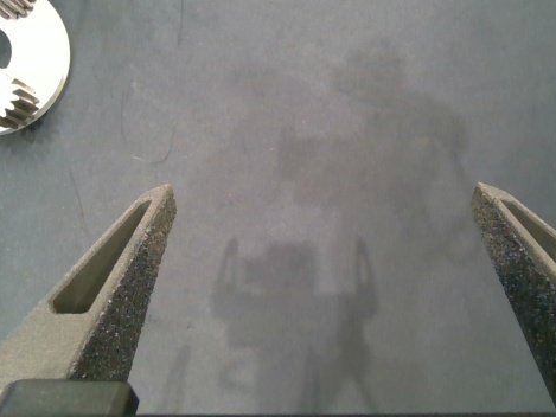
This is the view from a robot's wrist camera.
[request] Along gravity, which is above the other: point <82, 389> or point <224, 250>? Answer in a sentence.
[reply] Point <82, 389> is higher.
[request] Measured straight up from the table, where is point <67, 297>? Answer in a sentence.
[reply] It's 24.0cm up.
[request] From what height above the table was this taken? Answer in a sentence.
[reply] It's 32.4cm up.
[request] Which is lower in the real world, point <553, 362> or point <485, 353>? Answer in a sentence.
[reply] It's point <485, 353>.
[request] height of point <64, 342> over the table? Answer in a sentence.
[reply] It's 25.0cm up.
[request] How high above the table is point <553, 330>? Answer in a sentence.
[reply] It's 23.7cm up.
